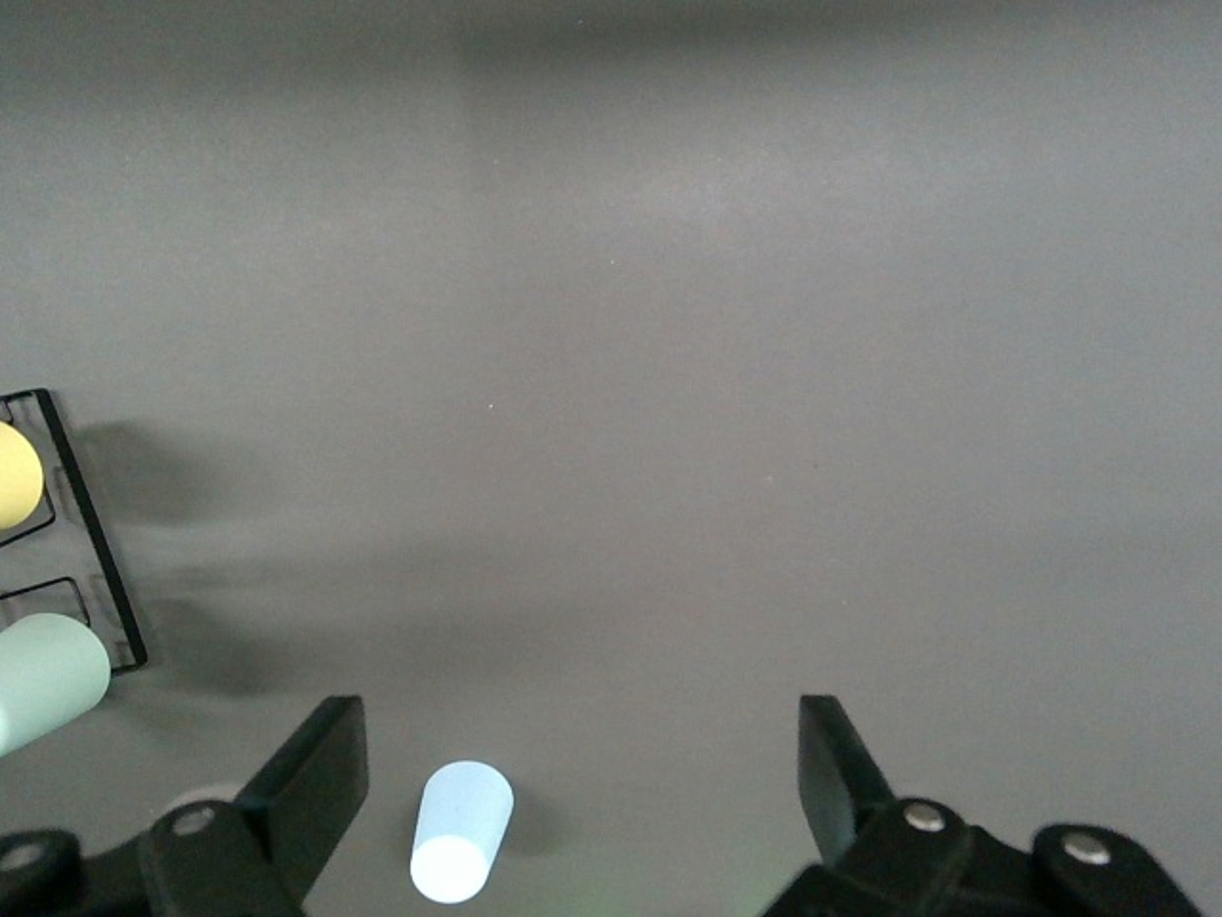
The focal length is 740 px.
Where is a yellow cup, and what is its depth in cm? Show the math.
Location: (20, 459)
Edges: (21, 434), (21, 520)
Size in the image = 520 - 434 = 86 px
True size ~ 5.6 cm
Distance = focal length * true size / size in the image = 740 * 5.6 / 86 = 48.2 cm
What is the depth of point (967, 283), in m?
0.55
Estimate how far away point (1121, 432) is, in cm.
57.4
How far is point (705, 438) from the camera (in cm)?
56.4
